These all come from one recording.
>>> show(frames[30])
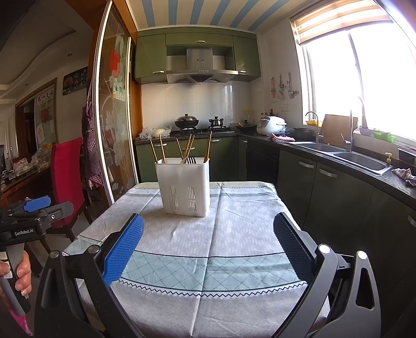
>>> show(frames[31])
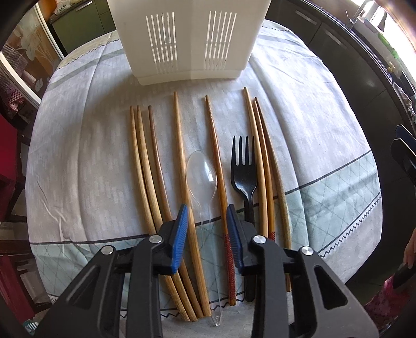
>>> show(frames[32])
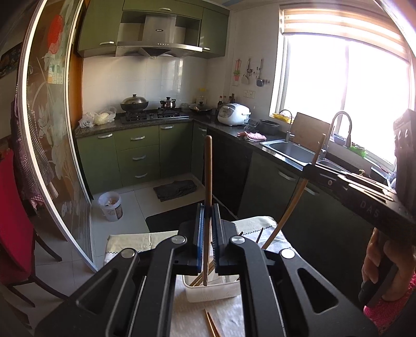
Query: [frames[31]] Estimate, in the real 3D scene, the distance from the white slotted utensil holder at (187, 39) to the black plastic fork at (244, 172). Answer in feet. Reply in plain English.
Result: Looks like 0.5 ft.
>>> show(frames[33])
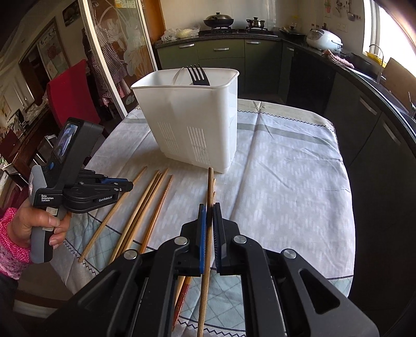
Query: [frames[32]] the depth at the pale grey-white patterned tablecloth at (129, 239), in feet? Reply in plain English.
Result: Looks like 1.4 ft.
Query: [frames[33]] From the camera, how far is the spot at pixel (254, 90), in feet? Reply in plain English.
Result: 5.3 ft, roughly.
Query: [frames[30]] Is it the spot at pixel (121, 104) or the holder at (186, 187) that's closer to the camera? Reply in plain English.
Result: That would be the holder at (186, 187).
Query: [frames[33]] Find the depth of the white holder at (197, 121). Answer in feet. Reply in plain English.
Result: 0.6 ft from the camera.
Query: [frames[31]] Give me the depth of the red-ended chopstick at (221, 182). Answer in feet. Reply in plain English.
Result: 0.5 ft.
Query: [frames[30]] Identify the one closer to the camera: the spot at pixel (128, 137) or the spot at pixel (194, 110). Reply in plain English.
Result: Should be the spot at pixel (128, 137).
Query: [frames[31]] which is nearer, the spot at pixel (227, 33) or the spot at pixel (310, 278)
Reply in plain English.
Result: The spot at pixel (310, 278) is closest.
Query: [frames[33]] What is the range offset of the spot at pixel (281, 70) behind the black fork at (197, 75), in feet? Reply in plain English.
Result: Around 3.7 ft deeper.
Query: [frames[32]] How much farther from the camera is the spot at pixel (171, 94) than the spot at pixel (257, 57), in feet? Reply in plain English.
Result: About 1.9 ft further away.
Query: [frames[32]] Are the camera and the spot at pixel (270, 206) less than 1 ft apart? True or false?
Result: False
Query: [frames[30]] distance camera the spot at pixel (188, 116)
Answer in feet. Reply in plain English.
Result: Somewhere near 6.7 ft.
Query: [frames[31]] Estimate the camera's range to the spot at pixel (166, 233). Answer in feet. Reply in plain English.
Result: Around 0.3 ft.
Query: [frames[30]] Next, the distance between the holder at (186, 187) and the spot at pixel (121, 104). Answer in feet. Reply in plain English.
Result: Estimated: 4.7 ft.
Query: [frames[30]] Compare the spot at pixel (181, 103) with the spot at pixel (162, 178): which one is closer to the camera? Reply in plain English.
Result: The spot at pixel (162, 178) is closer to the camera.
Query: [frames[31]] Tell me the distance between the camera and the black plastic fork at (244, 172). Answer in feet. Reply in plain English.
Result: Somewhere near 0.5 ft.
